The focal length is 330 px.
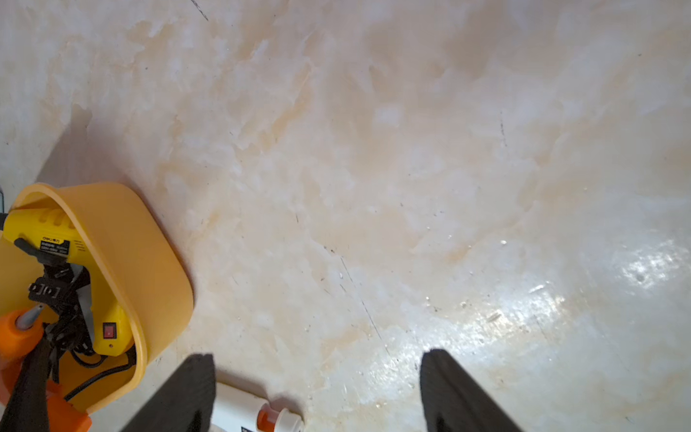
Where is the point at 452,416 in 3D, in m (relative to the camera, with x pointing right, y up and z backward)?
(0.024, -0.043, -0.082)

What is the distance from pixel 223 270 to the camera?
26.7cm

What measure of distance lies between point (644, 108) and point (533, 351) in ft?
0.42

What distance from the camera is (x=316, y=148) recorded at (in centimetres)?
21.2

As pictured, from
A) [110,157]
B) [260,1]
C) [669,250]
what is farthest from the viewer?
[110,157]

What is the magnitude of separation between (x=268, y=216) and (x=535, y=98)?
0.17 meters

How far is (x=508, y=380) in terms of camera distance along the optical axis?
0.21 m

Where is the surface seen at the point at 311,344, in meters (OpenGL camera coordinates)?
(-0.027, -0.091, -0.256)

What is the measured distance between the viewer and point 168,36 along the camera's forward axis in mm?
226

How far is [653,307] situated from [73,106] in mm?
441

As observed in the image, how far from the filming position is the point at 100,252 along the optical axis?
0.22 m

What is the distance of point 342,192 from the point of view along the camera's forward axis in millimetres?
214

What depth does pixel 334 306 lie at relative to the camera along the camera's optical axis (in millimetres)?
239

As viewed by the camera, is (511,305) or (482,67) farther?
(511,305)

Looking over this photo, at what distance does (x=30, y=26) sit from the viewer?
273 millimetres

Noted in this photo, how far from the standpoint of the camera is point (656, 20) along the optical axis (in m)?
0.15

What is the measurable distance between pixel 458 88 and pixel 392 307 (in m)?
0.13

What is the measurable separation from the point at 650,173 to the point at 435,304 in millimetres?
119

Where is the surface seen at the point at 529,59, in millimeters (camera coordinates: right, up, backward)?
(88, 71, -164)

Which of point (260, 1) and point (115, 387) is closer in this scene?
point (260, 1)

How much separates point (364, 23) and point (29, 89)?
0.35 meters

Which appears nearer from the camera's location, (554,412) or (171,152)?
(554,412)

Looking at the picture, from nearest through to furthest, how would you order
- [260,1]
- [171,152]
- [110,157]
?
[260,1] < [171,152] < [110,157]
